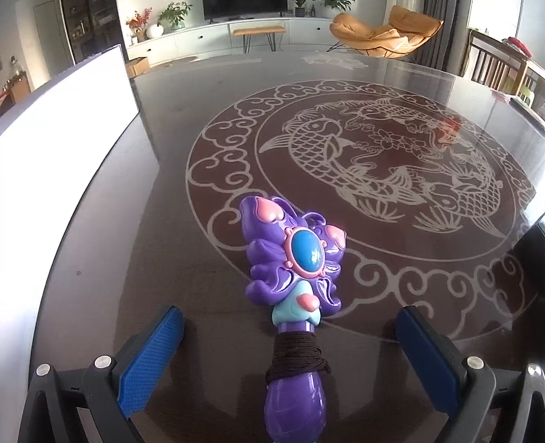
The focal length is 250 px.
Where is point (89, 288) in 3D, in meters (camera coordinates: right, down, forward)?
(-0.118, 0.040, 0.126)

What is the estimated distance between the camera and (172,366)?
10.0 centimetres

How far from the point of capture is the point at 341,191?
16.4 centimetres

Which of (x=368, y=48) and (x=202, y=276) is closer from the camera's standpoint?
(x=202, y=276)

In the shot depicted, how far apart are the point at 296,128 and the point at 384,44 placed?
5.977 feet

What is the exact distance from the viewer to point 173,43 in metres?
2.19

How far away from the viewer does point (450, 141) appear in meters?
0.21

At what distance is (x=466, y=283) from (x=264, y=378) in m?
0.12

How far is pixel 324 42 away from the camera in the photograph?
2.25m

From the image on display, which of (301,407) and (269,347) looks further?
(269,347)

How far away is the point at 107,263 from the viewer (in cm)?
13.7

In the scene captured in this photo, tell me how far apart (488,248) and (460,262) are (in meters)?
0.04

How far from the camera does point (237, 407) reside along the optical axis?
87 millimetres

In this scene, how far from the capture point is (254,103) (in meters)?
0.26

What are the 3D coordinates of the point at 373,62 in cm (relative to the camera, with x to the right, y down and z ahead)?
(18.9, -31.2, 39.0)

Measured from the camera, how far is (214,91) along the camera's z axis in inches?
11.63

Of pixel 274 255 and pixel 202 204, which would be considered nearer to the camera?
pixel 274 255

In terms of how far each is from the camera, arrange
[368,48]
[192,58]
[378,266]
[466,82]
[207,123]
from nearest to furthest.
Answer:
1. [378,266]
2. [207,123]
3. [466,82]
4. [368,48]
5. [192,58]

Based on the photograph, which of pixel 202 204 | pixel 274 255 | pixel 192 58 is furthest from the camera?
pixel 192 58

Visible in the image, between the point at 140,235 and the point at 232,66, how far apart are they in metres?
0.35

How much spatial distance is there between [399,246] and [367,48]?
1962 mm

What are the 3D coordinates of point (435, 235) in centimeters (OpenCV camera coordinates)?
(10.4, 0.8, 13.7)

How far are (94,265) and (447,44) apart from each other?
2.93 meters
